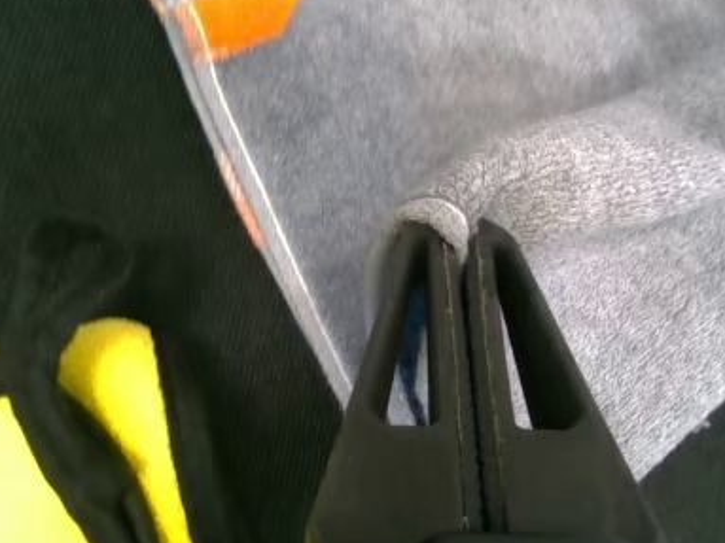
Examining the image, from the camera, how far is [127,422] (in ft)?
0.46

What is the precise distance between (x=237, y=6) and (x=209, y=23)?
0.036 ft

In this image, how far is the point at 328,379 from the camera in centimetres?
19.2

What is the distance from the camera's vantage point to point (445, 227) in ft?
0.41

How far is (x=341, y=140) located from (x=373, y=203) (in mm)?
23

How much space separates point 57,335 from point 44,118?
81mm

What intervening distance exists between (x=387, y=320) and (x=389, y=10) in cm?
14.6

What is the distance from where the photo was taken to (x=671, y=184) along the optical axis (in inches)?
7.48

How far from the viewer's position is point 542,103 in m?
0.23

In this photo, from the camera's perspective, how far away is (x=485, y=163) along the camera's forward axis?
0.508 feet

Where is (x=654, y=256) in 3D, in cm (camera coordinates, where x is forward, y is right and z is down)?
(22.9, 11.1, -0.6)

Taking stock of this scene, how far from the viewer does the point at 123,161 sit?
183 millimetres

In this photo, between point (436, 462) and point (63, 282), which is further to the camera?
point (63, 282)

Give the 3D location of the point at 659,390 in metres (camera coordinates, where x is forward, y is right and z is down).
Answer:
(0.219, 0.109, 0.044)

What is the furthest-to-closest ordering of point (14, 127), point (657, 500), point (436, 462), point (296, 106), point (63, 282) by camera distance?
point (657, 500) → point (296, 106) → point (14, 127) → point (63, 282) → point (436, 462)

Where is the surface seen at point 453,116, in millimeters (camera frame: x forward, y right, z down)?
(214, 32, -54)

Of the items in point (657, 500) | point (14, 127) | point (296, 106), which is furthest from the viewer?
point (657, 500)

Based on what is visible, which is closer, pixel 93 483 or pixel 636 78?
pixel 93 483

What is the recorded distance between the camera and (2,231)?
0.17 meters

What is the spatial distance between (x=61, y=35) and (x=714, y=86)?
0.713 feet

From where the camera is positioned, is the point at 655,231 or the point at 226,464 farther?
the point at 655,231

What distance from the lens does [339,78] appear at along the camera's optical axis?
0.20 metres

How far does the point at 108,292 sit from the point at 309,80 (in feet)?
0.33
